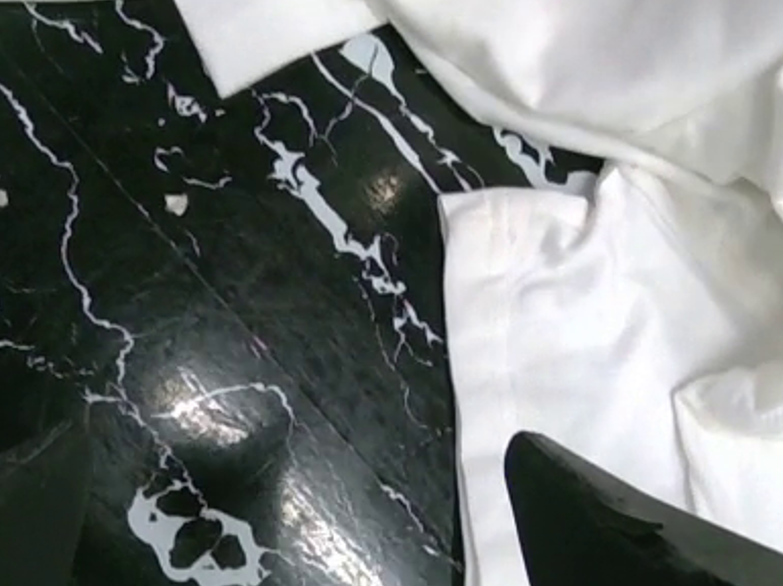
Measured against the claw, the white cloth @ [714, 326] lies right.
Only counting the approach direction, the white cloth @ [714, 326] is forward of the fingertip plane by 11 cm.
